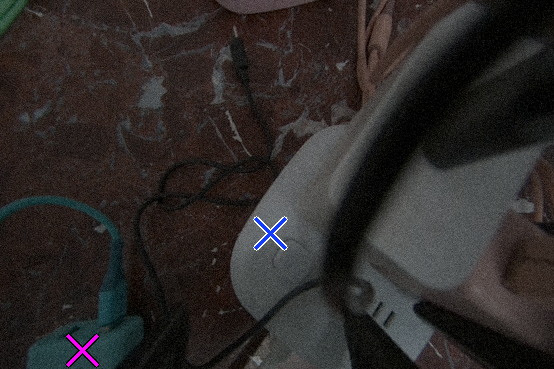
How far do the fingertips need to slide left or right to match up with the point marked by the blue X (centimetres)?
0.3 cm to the right

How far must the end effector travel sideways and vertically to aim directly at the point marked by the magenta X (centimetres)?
8.0 cm to the left, then 1.3 cm down

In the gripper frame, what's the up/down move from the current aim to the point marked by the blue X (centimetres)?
2.9 cm up

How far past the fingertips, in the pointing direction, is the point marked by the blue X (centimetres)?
1.7 cm

